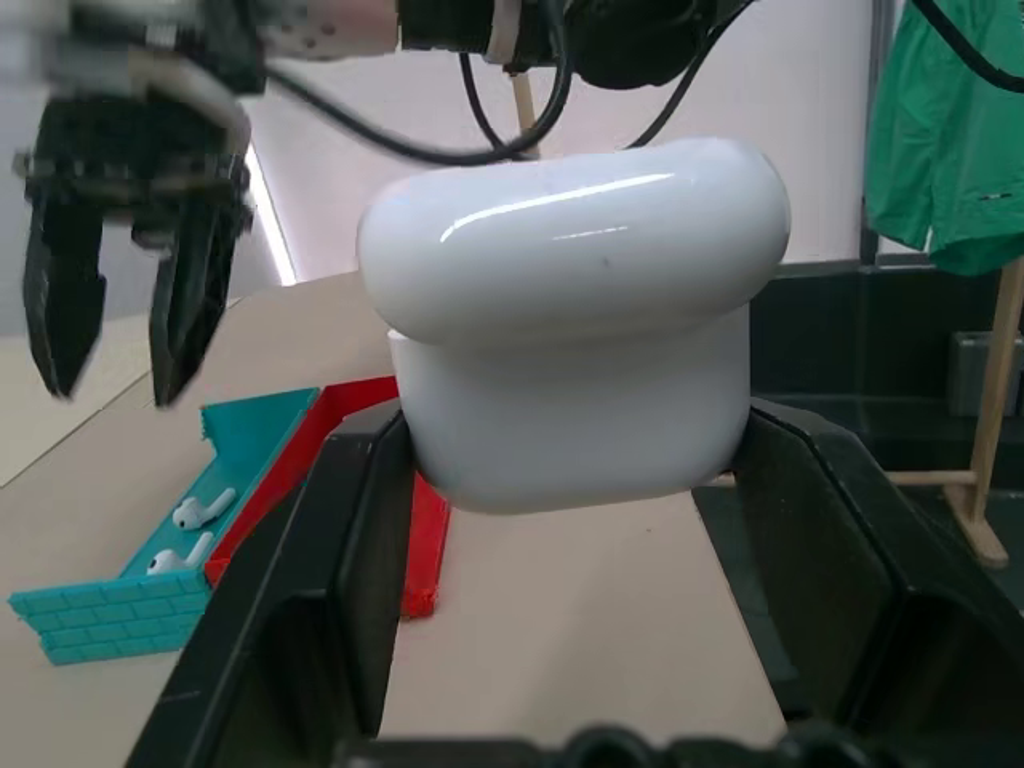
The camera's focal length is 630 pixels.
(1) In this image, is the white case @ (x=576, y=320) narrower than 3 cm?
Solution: no
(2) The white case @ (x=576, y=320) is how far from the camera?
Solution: 7.3 cm
